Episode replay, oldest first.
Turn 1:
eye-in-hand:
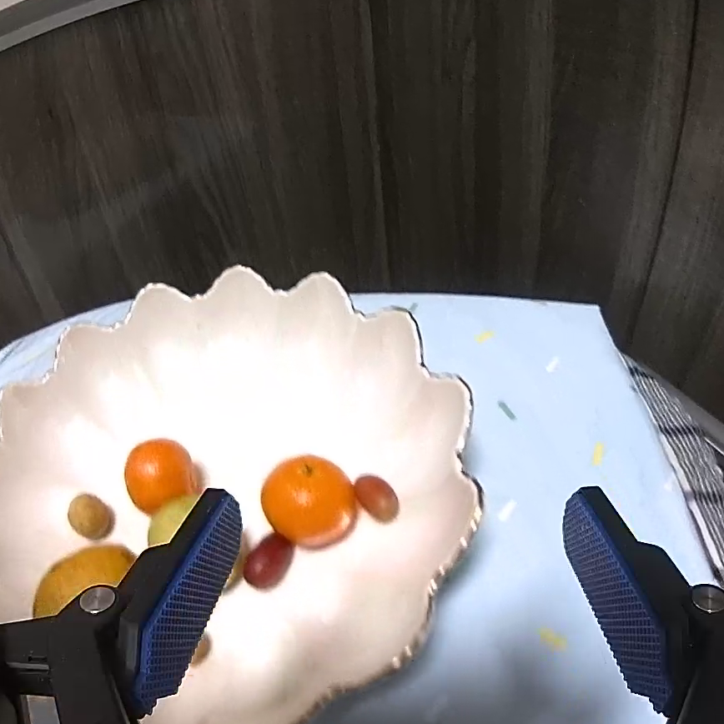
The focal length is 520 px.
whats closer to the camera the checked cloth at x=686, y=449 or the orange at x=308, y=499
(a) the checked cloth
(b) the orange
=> (b) the orange
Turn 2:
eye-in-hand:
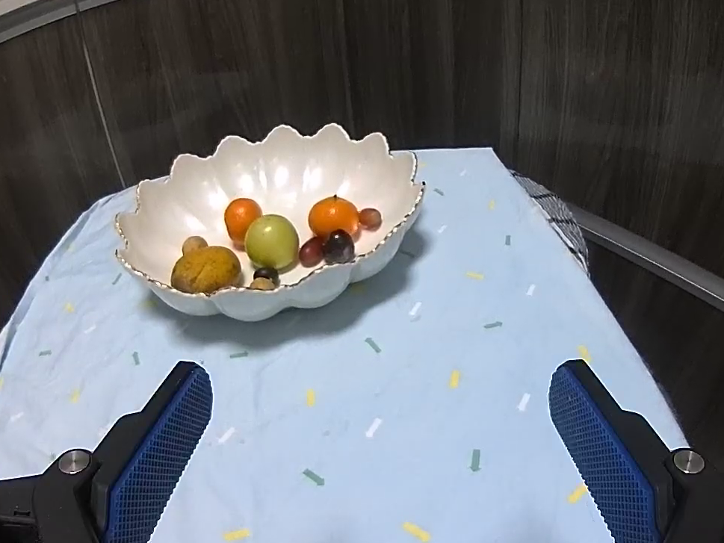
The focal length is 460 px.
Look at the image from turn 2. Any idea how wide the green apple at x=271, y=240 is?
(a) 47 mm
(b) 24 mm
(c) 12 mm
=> (a) 47 mm
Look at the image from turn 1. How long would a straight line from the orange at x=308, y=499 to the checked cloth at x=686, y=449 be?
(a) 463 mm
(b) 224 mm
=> (b) 224 mm
